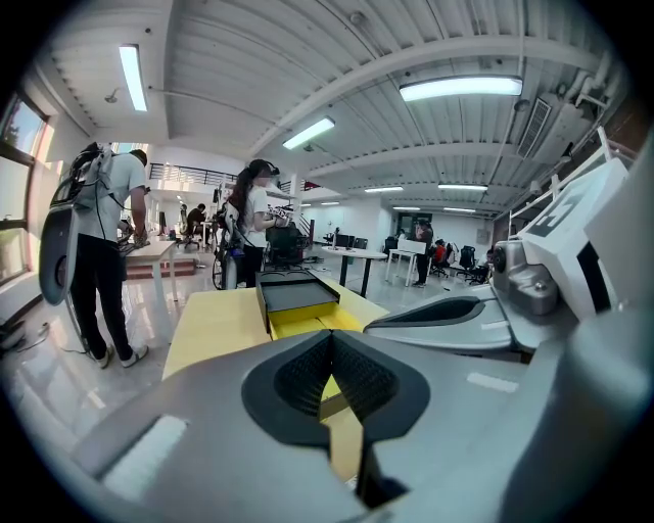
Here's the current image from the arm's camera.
Let me know the depth of point x=416, y=212. (Unit: centimeters) Answer in JSON.
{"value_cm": 2795}

Let me know the depth of point x=342, y=211. (Unit: centimeters) Answer in JSON.
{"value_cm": 2750}

Let me know the depth of point x=262, y=131. (Unit: centimeters) Answer in JSON.
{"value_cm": 1238}

Let me know the depth of point x=399, y=167. (Unit: centimeters) Answer in JSON.
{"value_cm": 1793}

Let me know the depth of point x=363, y=128. (Unit: centimeters) Answer in JSON.
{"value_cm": 1190}

